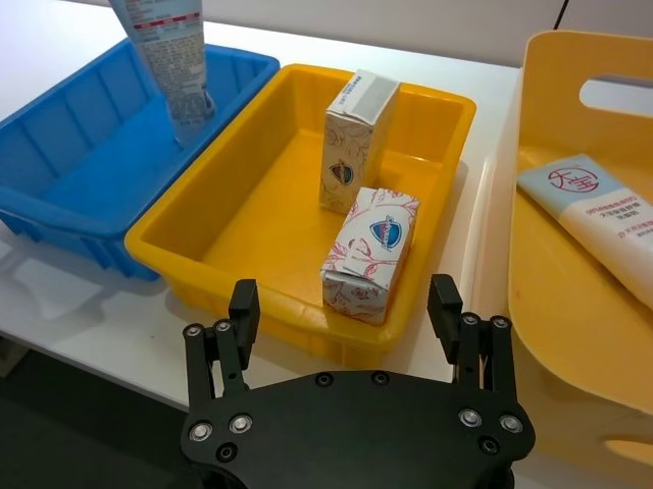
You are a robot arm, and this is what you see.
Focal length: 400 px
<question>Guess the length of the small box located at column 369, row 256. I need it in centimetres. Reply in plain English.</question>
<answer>I'd guess 6.9 centimetres.</answer>
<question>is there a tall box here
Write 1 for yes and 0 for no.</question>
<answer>1</answer>
